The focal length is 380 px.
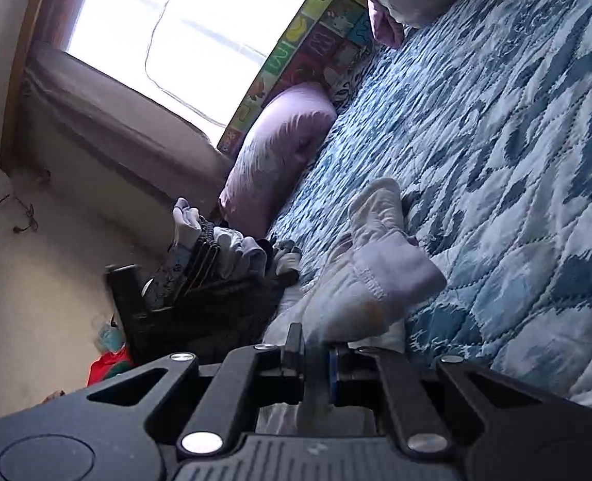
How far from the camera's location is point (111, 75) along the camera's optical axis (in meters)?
1.979

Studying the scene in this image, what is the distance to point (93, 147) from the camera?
2.107 m

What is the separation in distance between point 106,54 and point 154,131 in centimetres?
62.7

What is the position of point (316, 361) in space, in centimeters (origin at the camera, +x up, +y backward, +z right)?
(-3.7, -11.5, 0.6)

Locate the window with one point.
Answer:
[195,11]

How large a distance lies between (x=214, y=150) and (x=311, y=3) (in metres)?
0.930

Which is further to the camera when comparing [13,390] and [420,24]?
[13,390]

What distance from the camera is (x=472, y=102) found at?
343mm

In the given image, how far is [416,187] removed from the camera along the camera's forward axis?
368 millimetres

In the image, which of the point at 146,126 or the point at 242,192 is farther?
the point at 146,126

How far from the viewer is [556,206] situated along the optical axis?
0.164 m

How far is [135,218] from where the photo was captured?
7.807 feet

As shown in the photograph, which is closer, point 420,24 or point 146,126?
point 420,24

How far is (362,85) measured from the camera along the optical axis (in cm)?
139.8

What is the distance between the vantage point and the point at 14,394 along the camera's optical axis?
1.504 meters

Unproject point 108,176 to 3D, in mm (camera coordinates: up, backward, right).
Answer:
(404, -2229, -1204)

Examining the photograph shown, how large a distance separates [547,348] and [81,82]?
8.088 feet

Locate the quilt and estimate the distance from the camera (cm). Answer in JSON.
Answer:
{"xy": [576, 150], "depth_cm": 16.3}

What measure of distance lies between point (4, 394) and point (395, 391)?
223.5 cm
